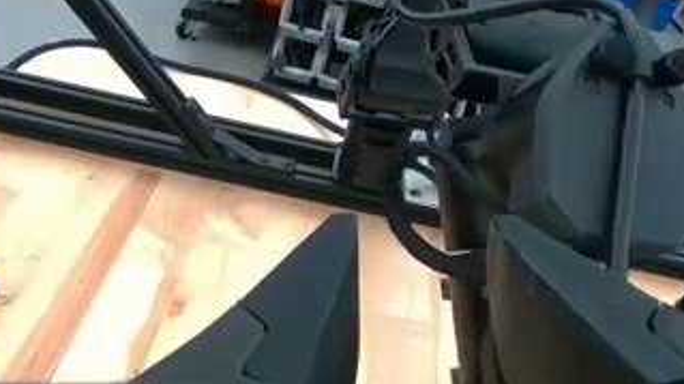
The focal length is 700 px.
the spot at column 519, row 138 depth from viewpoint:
23.3 centimeters.
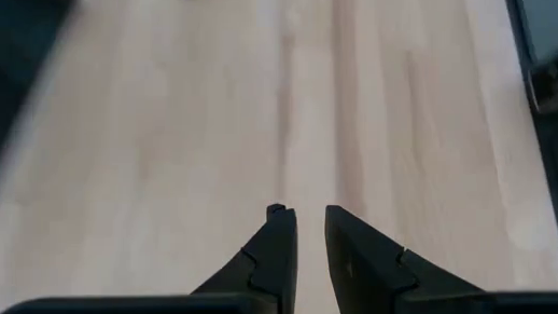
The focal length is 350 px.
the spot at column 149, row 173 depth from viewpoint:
27.1 centimeters.
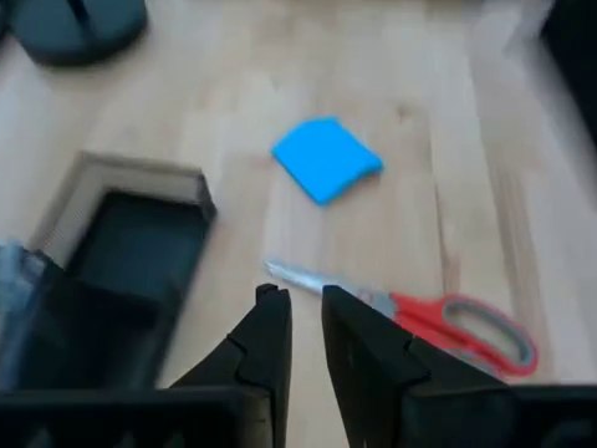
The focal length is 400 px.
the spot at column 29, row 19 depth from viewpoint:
44.3 centimeters.
